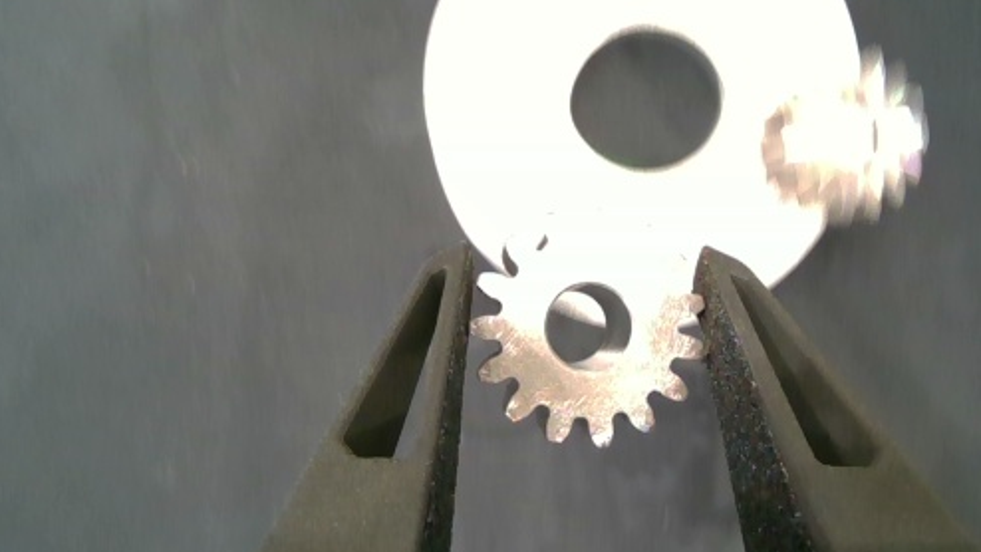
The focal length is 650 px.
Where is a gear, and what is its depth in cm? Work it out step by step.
Pixel: (588, 276)
Edge pixels: (493, 340), (698, 340)
Size in pixels = 698 - 493 = 205 px
Real size: about 3.6 cm
Depth = focal length * real size / size in pixels = 650 * 3.6 / 205 = 11.4 cm
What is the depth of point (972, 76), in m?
0.221
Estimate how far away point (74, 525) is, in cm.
21.1
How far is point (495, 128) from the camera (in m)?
0.208
